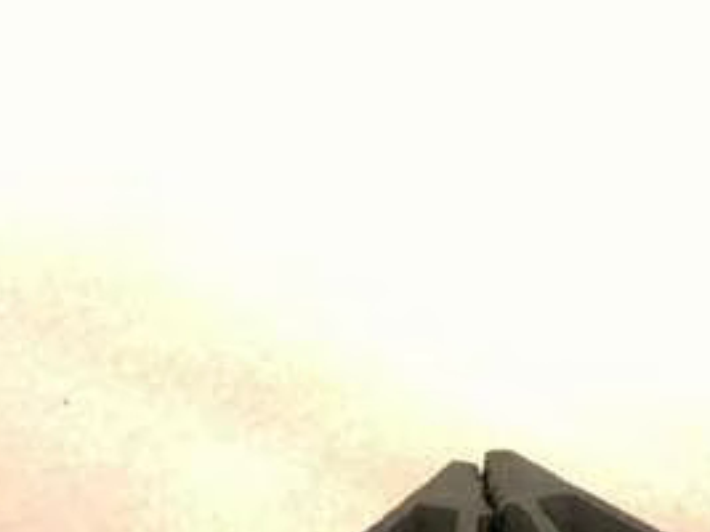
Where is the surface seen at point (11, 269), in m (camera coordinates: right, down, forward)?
(-0.096, 0.001, 0.325)

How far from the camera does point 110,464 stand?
0.30 metres

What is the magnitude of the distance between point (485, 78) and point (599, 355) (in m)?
0.09

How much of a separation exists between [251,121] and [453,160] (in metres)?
0.06

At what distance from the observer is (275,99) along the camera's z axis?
333 millimetres

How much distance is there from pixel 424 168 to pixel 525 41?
1.96 inches

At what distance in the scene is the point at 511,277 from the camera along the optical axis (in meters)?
0.31

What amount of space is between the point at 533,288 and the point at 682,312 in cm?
4.1

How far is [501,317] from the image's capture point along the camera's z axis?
1.003 feet

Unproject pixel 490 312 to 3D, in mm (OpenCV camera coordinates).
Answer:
(37, 13, 306)

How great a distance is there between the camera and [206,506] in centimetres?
29.8

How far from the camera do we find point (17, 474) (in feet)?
1.00

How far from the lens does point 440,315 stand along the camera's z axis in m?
0.31

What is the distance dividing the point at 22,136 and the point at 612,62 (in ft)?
0.57

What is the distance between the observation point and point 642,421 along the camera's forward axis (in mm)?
293

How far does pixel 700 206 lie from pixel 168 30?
164 mm

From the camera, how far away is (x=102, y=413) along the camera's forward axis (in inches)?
12.15

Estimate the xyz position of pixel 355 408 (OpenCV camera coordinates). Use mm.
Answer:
(1, 38, 302)
